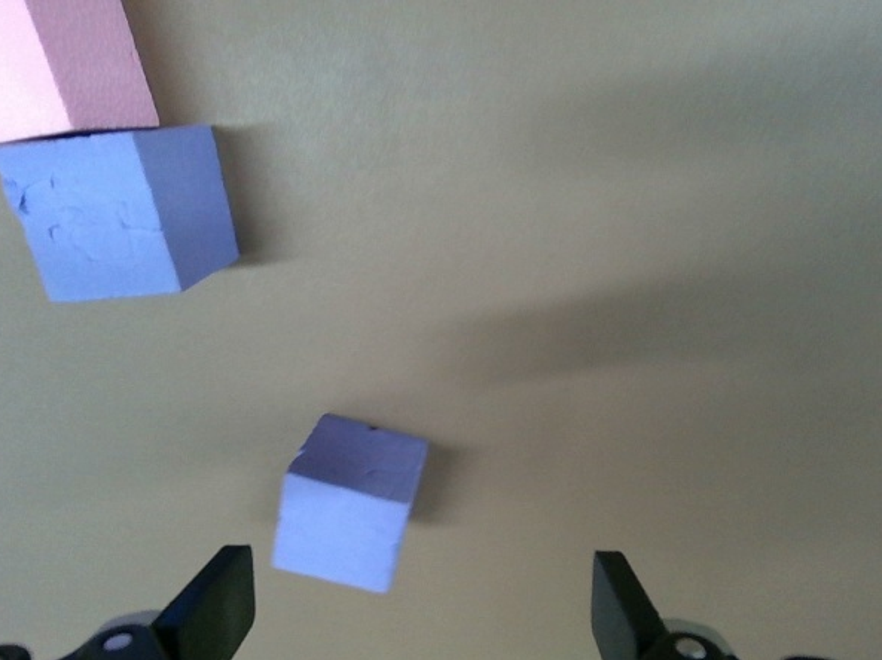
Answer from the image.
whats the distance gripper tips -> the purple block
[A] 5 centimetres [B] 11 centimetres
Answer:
B
